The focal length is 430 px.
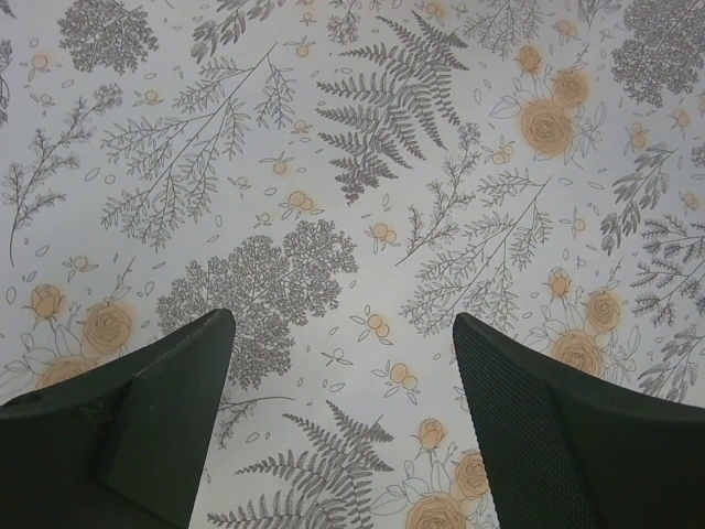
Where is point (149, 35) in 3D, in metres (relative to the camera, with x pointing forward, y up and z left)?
(0.289, 0.157, 0.132)

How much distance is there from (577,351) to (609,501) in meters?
0.27

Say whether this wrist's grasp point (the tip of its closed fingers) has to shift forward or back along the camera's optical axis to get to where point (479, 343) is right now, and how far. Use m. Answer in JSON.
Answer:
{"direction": "back", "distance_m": 0.029}

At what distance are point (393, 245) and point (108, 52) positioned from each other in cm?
22.9

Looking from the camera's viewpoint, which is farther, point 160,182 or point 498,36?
point 498,36

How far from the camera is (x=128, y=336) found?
0.856ft

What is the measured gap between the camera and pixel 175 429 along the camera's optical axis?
104 mm

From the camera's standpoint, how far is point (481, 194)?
30.7 cm

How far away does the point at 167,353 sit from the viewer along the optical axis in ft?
0.33

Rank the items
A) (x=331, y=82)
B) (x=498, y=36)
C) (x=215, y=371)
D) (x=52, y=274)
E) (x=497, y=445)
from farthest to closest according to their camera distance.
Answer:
(x=498, y=36) → (x=331, y=82) → (x=52, y=274) → (x=215, y=371) → (x=497, y=445)

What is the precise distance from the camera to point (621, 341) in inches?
12.08

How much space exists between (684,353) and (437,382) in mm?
191

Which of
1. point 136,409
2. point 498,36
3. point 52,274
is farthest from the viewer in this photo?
point 498,36

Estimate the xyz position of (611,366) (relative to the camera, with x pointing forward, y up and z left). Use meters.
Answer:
(0.303, -0.069, -0.190)

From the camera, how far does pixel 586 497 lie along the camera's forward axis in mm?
69

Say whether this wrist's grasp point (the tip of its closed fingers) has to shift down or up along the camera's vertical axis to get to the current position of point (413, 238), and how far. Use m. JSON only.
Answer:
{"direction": "up", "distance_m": 0.038}

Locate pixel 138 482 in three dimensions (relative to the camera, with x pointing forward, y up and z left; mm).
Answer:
(85, -42, 41)

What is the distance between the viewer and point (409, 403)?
0.28m

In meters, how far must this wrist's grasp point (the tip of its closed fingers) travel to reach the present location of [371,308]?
0.14

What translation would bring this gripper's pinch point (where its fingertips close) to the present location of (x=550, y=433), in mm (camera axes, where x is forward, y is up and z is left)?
(-69, -13, -40)

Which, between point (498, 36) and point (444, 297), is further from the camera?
point (498, 36)

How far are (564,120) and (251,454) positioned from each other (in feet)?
1.06

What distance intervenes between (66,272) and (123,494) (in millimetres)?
225

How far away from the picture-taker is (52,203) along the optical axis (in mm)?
265

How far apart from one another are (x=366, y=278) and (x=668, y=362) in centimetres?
23.0

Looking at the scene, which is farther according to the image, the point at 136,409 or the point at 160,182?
the point at 160,182

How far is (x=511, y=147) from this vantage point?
0.32 meters
